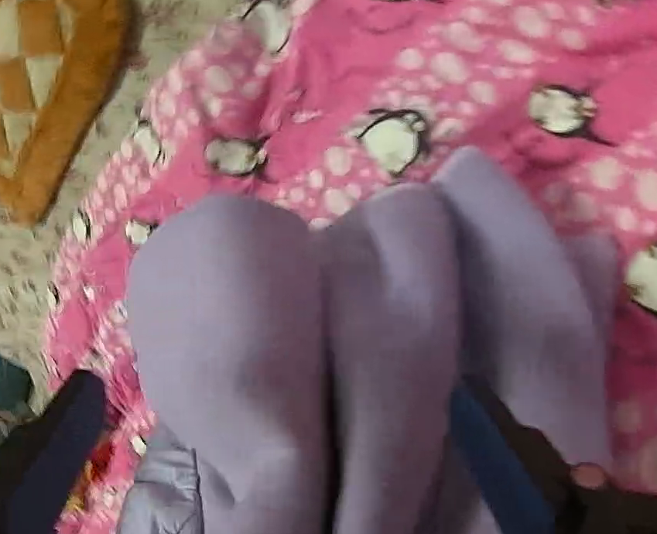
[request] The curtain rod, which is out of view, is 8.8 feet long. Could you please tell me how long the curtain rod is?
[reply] 8.8 feet
[request] what is distance between the blanket near (644, 28) and the point at (83, 87)
[centimeters]
[reply] approximately 46.5cm
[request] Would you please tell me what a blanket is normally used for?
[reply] It is normally used to keep someone warm, especially in bed.
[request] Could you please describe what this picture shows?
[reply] A slightly blurry close-up shows folded light purple fabric lying on a pink blanket with penguins and pale spots, with dark gripper parts at the lower edges and an orange and cream checked item in the upper left corner.
[request] Work out how far the blanket near (644, 28) is from the camera's viewpoint. [centimeters]
[reply] approximately 19.2cm
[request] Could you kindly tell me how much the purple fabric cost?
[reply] I can't tell from the photo.
